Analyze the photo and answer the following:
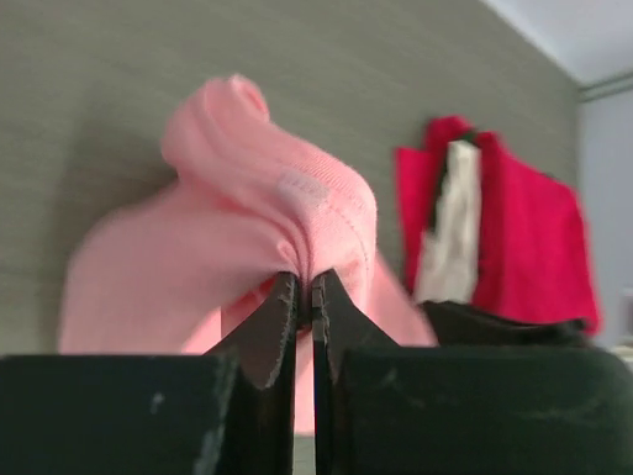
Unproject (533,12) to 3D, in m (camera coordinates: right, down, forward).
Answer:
(0.322, -0.332, 0.697)

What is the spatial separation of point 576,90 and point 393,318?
24.44 inches

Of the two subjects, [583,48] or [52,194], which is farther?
[583,48]

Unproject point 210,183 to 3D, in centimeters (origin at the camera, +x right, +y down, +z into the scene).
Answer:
(-3.8, -1.9, 17.3)

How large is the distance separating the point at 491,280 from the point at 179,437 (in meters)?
0.480

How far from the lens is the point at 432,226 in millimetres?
506

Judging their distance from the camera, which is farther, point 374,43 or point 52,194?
point 374,43

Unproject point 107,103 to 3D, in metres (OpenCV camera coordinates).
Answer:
(-0.150, -0.097, 0.344)

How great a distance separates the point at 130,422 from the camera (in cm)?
3.1

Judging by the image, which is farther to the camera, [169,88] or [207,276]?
[169,88]

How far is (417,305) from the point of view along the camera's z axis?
1.645 feet

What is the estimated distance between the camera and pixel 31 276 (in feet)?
1.008

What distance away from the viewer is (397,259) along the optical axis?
513 mm

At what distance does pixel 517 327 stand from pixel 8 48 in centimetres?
40.3

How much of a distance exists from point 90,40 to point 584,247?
563 millimetres

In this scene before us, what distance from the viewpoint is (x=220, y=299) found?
169mm

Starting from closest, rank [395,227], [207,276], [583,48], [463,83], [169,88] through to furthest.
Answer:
[207,276] → [169,88] → [395,227] → [463,83] → [583,48]

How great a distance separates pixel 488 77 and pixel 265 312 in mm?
649

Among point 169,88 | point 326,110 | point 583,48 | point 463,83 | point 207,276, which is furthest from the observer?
point 583,48

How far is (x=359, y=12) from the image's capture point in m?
0.511

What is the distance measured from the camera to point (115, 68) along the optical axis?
0.349 m

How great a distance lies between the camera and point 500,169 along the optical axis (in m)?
0.497

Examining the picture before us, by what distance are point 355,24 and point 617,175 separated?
1.835ft
